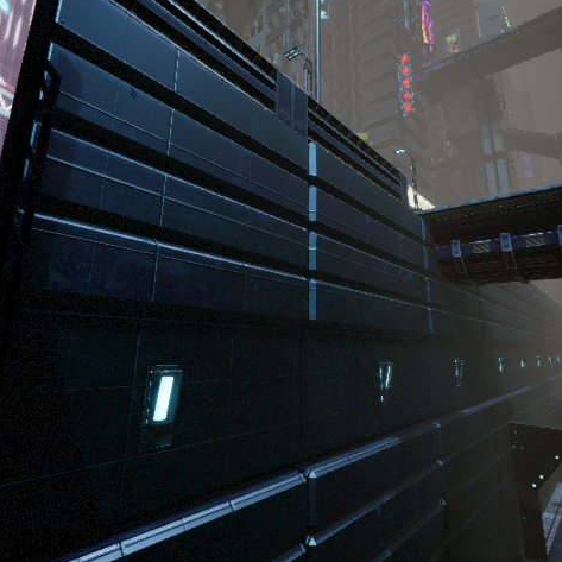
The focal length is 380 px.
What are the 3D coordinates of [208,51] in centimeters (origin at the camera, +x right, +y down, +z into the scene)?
(-119, -377, 587)

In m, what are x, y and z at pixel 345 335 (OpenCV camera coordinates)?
(1.32, 1.10, 8.08)

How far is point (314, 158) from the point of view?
744cm

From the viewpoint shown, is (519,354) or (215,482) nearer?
(215,482)

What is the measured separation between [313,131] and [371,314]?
4259 millimetres

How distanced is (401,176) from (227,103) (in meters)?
7.75

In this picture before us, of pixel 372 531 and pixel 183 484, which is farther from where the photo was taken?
pixel 372 531

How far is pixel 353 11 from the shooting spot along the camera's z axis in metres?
49.4

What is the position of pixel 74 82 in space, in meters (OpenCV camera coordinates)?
(-2.23, -2.14, 3.85)

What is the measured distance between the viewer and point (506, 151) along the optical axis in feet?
198

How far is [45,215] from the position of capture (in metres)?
3.62

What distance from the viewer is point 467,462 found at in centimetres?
1252

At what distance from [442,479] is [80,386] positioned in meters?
10.3

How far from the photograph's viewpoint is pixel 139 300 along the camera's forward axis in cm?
430

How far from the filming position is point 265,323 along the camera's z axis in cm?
622

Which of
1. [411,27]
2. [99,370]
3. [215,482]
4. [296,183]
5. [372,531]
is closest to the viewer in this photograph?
[99,370]

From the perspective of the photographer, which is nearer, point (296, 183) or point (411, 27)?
point (296, 183)

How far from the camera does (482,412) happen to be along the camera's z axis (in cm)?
1451

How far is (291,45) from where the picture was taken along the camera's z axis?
108 ft

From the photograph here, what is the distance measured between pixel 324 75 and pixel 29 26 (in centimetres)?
5564

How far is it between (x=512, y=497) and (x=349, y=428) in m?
13.9

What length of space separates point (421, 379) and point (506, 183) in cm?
4310

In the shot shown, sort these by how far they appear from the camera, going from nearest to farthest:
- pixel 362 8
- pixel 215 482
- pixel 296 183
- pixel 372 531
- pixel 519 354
pixel 215 482 < pixel 296 183 < pixel 372 531 < pixel 519 354 < pixel 362 8
